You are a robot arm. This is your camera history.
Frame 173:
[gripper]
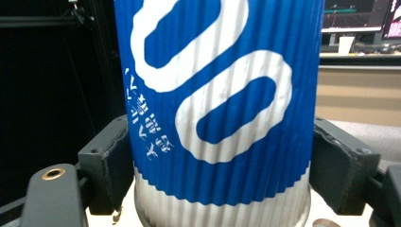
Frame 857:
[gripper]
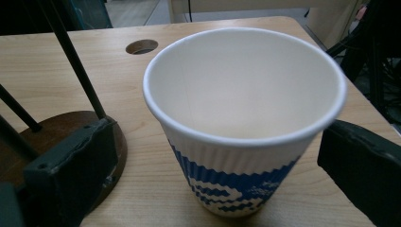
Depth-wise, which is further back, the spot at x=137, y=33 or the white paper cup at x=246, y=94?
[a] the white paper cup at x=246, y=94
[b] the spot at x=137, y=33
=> b
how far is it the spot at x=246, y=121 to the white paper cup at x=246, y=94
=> 2.0 cm
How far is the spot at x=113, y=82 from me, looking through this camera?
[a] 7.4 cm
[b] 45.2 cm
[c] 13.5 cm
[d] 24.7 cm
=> d
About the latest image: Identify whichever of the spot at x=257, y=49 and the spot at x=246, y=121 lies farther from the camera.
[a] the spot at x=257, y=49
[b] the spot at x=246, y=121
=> b
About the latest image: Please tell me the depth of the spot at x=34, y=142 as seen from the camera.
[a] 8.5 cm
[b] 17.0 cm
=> b
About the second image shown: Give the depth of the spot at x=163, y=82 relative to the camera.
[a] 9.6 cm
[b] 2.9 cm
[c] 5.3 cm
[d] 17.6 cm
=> a
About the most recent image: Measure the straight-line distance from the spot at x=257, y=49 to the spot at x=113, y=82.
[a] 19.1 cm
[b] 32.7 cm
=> a
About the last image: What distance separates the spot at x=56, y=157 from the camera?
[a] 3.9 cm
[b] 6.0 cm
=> b
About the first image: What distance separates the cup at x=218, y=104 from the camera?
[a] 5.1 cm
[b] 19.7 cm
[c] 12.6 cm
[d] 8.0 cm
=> a
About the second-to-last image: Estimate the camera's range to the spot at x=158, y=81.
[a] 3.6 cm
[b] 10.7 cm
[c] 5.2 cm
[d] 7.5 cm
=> c
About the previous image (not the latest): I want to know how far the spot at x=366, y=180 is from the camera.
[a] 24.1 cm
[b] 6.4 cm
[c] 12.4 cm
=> b
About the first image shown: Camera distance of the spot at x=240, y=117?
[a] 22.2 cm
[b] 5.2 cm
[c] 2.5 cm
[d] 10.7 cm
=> b
